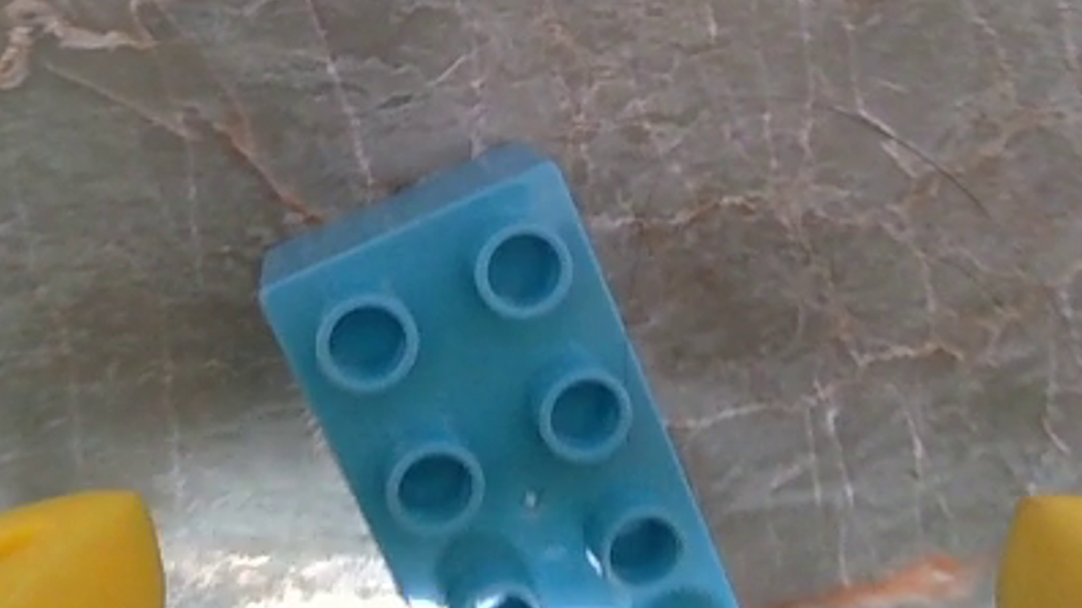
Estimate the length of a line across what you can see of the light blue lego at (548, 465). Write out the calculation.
True size ≈ 3.1 cm
Opposite edges: (381, 541), (659, 415)
Apparent size = √((659 - 381)² + (541 - 415)²) = 305 px
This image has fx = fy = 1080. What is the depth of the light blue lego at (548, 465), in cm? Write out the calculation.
Distance = focal length · true size / apparent size = 1080 · 3.1 / 305 = 11.0 cm
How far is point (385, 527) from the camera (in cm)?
10.5
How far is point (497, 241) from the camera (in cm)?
10.2
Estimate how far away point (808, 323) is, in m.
0.136
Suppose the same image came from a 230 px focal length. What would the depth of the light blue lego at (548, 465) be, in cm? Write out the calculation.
Distance = focal length · true size / apparent size = 230 · 3.1 / 305 = 2.3 cm
